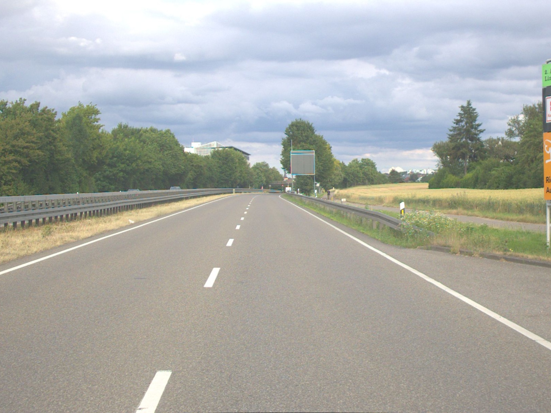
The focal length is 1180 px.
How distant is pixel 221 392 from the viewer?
882 cm

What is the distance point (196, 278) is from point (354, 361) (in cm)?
891

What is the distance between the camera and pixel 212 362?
1032 cm

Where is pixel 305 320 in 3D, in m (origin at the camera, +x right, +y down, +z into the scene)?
(0.34, 1.30, 13.48)

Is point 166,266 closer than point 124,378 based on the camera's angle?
No

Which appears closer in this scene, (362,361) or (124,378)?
(124,378)

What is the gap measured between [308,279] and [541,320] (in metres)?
6.11

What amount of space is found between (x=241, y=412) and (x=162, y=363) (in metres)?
2.37

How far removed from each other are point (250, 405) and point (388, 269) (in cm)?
1317

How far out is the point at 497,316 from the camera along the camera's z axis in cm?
1405

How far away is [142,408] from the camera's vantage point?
8299 mm

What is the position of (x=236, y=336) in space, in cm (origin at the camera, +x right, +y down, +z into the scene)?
(-41, 133, 1221)

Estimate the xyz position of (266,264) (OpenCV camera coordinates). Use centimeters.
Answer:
(-17, 112, 2298)

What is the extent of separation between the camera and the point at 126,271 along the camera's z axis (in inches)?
816

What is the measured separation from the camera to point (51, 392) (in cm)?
875

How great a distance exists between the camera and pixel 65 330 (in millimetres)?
12485

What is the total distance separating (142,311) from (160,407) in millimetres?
6303

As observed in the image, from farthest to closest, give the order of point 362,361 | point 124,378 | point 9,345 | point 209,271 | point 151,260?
1. point 151,260
2. point 209,271
3. point 9,345
4. point 362,361
5. point 124,378

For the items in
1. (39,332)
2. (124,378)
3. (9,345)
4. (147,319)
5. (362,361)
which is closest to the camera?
(124,378)

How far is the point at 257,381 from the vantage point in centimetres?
938

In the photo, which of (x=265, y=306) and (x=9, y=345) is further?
(x=265, y=306)

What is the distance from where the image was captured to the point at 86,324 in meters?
13.0

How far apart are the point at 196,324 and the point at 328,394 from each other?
175 inches
